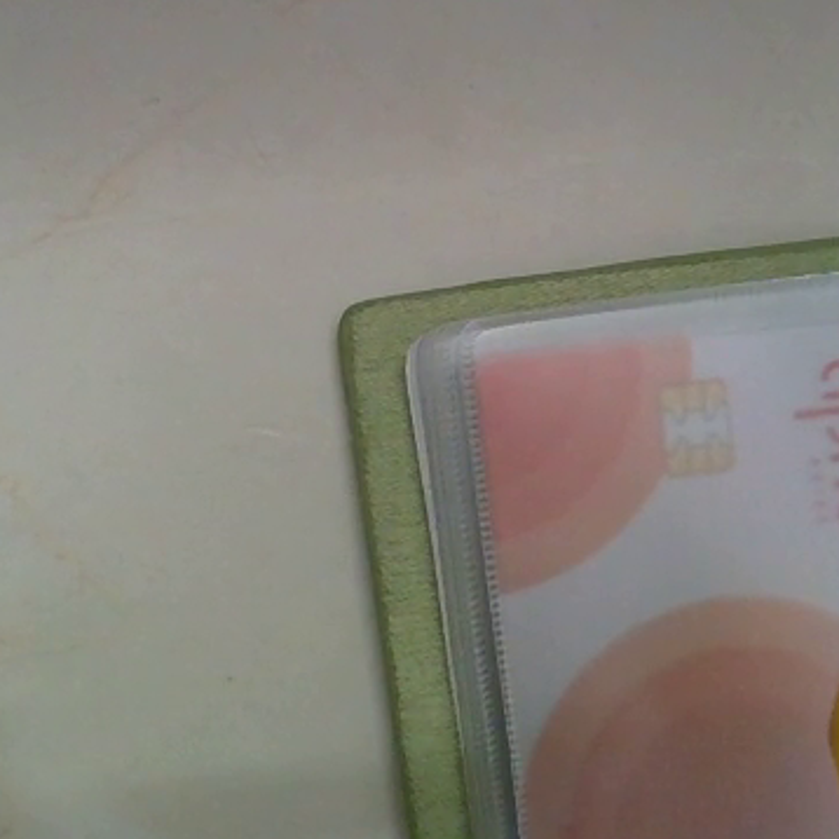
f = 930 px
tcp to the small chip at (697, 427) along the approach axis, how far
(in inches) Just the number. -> 1.1
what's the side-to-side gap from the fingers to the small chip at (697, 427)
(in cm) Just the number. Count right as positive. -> 4.0
